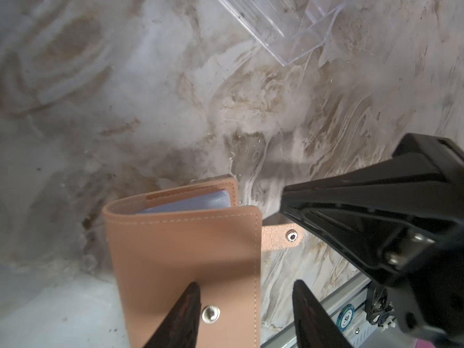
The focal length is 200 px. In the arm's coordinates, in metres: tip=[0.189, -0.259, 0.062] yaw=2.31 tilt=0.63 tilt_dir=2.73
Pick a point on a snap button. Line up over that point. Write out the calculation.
Snap button: at (211, 313)
Where the gripper would land: (235, 286)
Offset right in the picture ≈ -0.012 m
Offset up in the picture ≈ -0.013 m
Picture right, in the arm's axes = (cos(yaw), sin(yaw)) = (cos(2.31), sin(2.31)) = (-0.674, 0.739)
Picture up, in the arm's axes = (-sin(yaw), cos(yaw)) = (-0.739, -0.674)
Move = offset right · picture right + offset up · picture up = -0.012 · (-0.674, 0.739) + (-0.013) · (-0.739, -0.674) = (0.018, 0.000) m
New position = tip + move = (0.189, -0.259) + (0.018, 0.000) = (0.207, -0.259) m
Length of the move = √(0.018² + 0.000²) = 0.018 m
Lined up before the move (within 0.02 m)? 0.018 < 0.02, so yes
